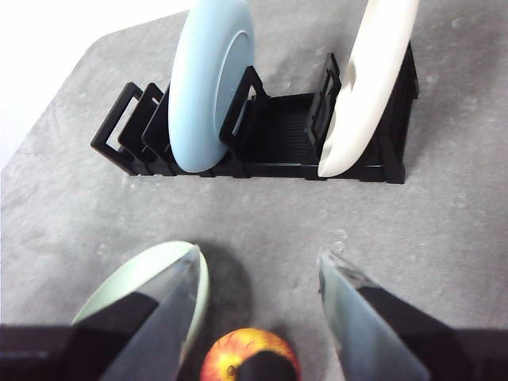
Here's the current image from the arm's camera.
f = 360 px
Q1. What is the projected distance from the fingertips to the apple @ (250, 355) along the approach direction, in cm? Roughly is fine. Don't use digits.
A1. Eight centimetres.

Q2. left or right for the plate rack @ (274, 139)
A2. Right.

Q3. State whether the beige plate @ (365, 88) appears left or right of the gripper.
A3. Right.

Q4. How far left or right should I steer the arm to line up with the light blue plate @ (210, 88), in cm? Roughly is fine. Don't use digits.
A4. Left by four centimetres.

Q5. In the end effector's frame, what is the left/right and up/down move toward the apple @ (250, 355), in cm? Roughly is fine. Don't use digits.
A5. Left by one centimetre / down by thirteen centimetres.

